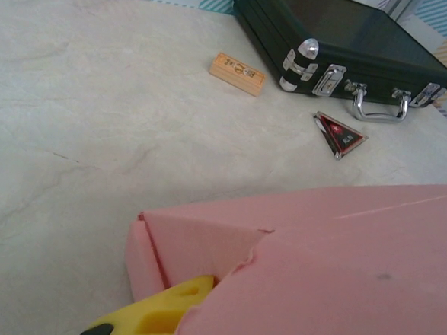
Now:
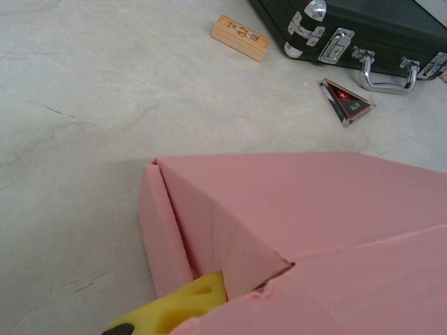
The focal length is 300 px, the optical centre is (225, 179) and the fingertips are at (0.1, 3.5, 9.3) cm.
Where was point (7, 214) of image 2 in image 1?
[16, 261]
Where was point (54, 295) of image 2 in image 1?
out of view
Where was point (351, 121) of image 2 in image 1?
[343, 154]
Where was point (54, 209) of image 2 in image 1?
[59, 255]
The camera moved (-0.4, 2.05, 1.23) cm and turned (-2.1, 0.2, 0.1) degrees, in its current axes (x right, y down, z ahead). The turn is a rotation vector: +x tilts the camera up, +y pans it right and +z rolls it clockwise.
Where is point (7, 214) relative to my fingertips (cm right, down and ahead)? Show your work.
Same point in image 1: (16, 261)
Lens distortion: small
With the camera's turn undone = (16, 261) rotated by (2.1, -0.2, -0.1) degrees = (17, 250)
Disparity in y = 250 - 214 = 36 px
Pixels from centre = 250 - 179 = 71 px
Depth = (focal length × move down - pixels from centre × move ahead) / disparity = (300 × 2.05 - 71 × 1.23) / 36 = (615 - 87.33) / 36 = 527.67 / 36 = 14.7 cm
Right of the camera ≈ -10.9 cm
Down from the camera ≈ 1.7 cm
Offset = (right, down, depth) - fingertips = (-10.9, 1.7, 14.7) - (0.1, 3.5, 9.3) = (-11.0, -1.8, 5.4) cm
Between the fingers? no
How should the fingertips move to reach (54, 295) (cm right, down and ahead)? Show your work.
Same point in image 1: out of view, so can't triangulate
Depth ≈ 13.1 cm
Right of the camera = (x - centre x) × depth / focal length = (54 - 225) × 13.1 / 300 = -7.5 cm
Down from the camera = (y - centre y) × depth / focal length = (295 - 179) × 13.1 / 300 = 5.1 cm
Offset = (right, down, depth) - fingertips = (-7.5, 5.1, 13.1) - (0.1, 3.5, 9.3) = (-7.6, 1.6, 3.8) cm
Between the fingers? no
